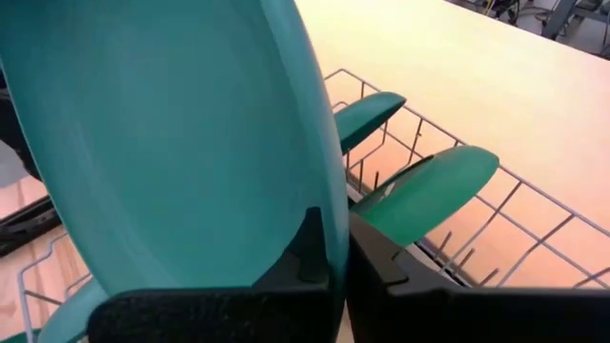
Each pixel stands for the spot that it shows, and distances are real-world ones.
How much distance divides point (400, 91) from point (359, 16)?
39.7 centimetres

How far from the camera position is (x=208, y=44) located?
0.123 meters

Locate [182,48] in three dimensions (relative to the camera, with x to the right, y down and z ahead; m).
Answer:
(-0.054, -0.054, 0.132)

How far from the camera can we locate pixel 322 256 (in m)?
0.072

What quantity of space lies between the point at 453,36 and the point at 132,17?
3.155 ft

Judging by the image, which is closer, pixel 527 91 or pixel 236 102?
pixel 236 102

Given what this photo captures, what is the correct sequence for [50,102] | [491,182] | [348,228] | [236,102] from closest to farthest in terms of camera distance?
[348,228] < [236,102] < [50,102] < [491,182]

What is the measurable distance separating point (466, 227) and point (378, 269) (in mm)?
532

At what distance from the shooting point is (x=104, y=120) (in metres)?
0.177

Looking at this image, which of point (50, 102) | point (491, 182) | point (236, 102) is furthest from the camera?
point (491, 182)

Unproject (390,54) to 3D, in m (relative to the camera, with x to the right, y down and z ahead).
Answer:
(0.227, -0.331, 0.859)

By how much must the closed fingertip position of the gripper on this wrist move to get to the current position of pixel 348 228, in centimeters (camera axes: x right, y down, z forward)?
(0.0, -0.3, -2.3)

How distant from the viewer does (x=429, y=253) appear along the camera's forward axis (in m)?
0.502

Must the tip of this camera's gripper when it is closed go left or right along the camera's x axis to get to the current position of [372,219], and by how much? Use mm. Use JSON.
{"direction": "right", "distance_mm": 51}

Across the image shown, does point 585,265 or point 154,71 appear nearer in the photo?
point 154,71

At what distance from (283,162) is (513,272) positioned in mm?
505

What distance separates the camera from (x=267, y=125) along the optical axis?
119 millimetres

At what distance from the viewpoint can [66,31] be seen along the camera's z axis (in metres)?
0.165

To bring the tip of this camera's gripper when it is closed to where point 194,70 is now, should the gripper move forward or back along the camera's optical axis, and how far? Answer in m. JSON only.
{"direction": "forward", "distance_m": 0.023}

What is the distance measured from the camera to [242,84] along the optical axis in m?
0.120

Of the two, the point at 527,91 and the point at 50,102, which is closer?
the point at 50,102

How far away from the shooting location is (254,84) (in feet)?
0.380

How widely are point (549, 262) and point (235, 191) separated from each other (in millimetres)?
552

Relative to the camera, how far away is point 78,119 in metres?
0.185

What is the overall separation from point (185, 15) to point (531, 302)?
0.140 m

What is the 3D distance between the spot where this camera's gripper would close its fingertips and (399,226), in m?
0.192

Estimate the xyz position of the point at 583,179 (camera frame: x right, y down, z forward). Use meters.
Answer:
(0.516, 0.012, 0.574)
